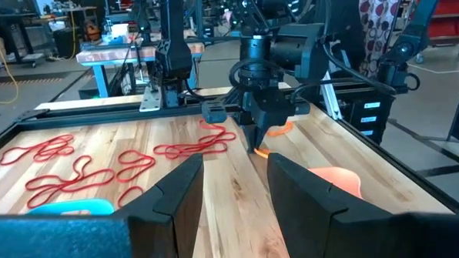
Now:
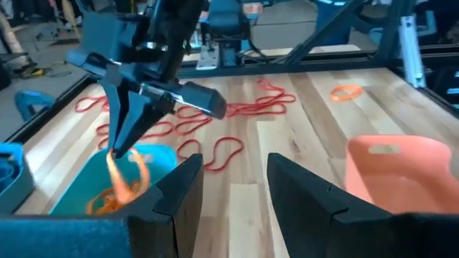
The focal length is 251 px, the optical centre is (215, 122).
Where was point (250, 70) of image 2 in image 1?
[192, 110]
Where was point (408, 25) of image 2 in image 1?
hidden
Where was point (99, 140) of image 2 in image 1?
[29, 196]
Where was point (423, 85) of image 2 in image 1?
[340, 117]
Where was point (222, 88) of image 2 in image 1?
[165, 130]
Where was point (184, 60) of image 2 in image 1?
[128, 102]
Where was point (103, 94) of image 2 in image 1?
[36, 143]
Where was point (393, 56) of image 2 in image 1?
[316, 92]
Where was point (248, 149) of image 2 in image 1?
hidden
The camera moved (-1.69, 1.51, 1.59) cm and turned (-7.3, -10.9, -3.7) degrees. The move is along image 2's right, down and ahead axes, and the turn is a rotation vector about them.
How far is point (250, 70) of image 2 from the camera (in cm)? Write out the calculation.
Same point in image 1: (192, 110)
Lens distortion: small
With the camera's turn undone = (192, 110) rotated by (7.3, 10.9, 3.7) degrees = (242, 78)
Parallax in x = 242 - 250 = -8 px, too small to triangulate
Depth by eye ≈ 59.7 cm
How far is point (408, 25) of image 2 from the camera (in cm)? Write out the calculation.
Same point in image 1: hidden, so can't triangulate
Depth by eye ≈ 50.6 cm
